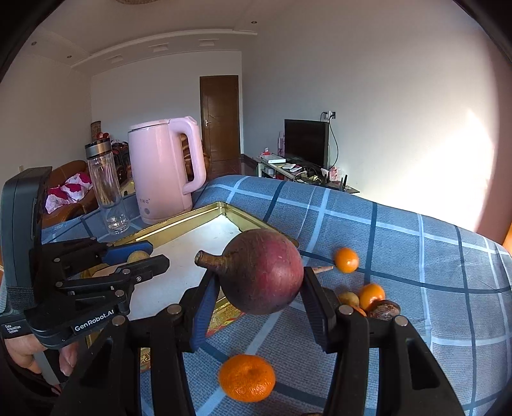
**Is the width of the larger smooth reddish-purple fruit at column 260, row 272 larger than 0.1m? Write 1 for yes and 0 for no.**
0

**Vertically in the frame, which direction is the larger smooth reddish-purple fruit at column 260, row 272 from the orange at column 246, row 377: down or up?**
up

